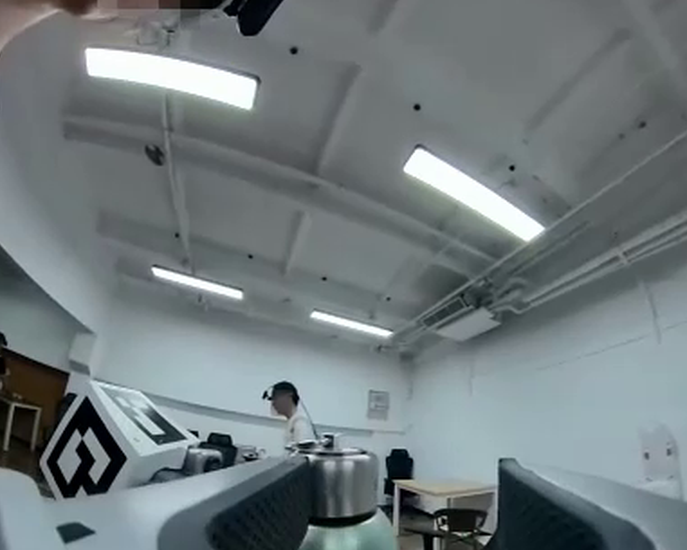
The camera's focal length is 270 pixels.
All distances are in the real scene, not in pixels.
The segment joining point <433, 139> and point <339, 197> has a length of 1.1 metres.
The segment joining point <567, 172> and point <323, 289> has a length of 3.4 metres.
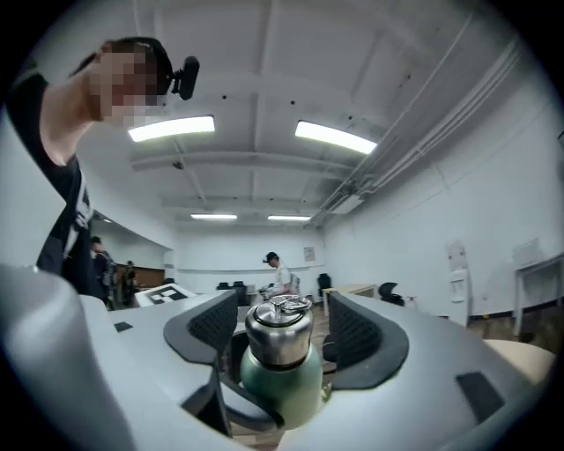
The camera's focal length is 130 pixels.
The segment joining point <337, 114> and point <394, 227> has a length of 2.5 metres.
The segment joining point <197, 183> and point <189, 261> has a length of 3.0 metres.
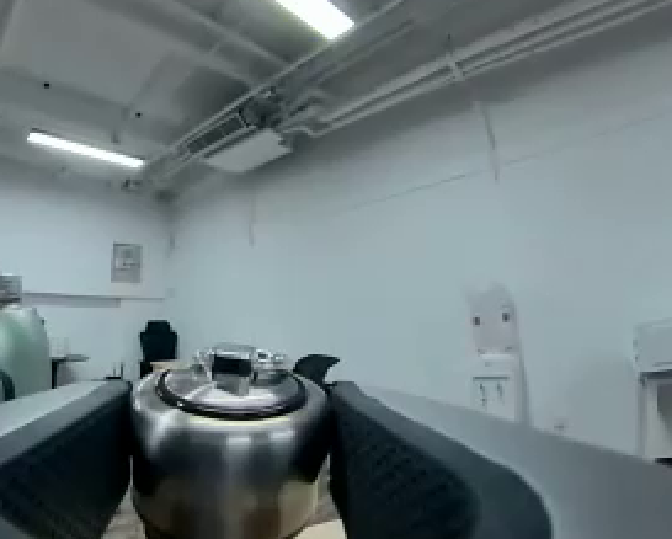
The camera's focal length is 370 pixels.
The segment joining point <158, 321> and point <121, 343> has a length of 0.6 metres.
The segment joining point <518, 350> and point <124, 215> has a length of 4.7 metres.
